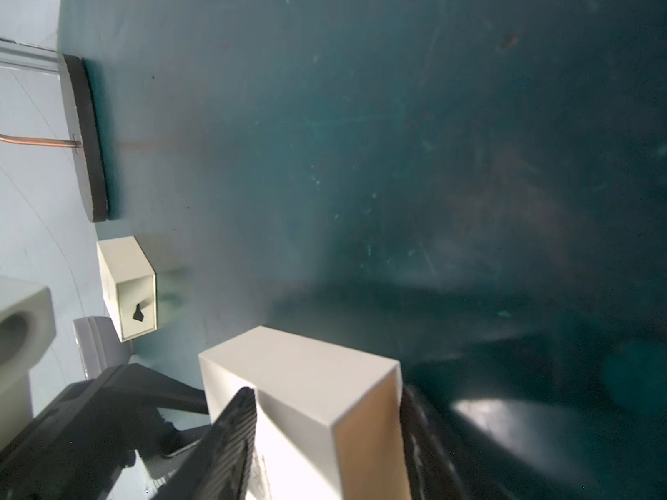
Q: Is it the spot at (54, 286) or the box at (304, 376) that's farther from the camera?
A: The spot at (54, 286) is the farther one.
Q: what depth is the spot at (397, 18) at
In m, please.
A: The camera is 0.083 metres from the spot at (397, 18).
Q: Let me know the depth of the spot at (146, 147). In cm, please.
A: That's 25.1 centimetres.
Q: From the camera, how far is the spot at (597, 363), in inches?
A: Somewhere near 2.6 inches.
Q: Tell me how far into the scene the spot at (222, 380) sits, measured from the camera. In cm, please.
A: About 11.6 centimetres.
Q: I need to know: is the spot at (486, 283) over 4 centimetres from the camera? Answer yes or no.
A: yes
